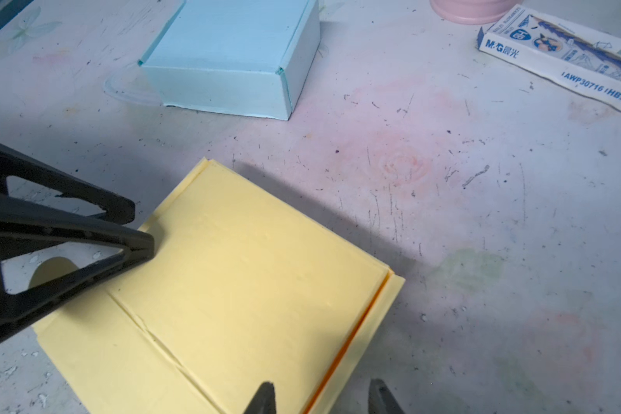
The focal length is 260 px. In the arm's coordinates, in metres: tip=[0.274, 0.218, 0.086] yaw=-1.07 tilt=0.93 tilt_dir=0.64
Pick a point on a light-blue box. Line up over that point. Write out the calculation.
Light-blue box: at (229, 57)
Where the gripper would land: (327, 390)
Gap right in the picture: about -0.083 m
Gap up in the picture: about 0.252 m
Picture right, in the arm's axes = (cos(yaw), sin(yaw)) = (cos(-1.07), sin(-1.07)) = (0.480, -0.877)
Picture up, in the arm's axes = (-sin(yaw), cos(yaw)) = (0.877, 0.480)
Move = gap right * picture right + gap up * picture up = -0.083 * (0.480, -0.877) + 0.252 * (0.877, 0.480) = (0.181, 0.194) m
Target = tip + move = (0.274, 0.218) + (0.181, 0.194) = (0.455, 0.412) m
Length of the move = sqrt(0.181^2 + 0.194^2) = 0.265 m
Lined up before the move (within 0.02 m)? 0.265 >= 0.02, so no
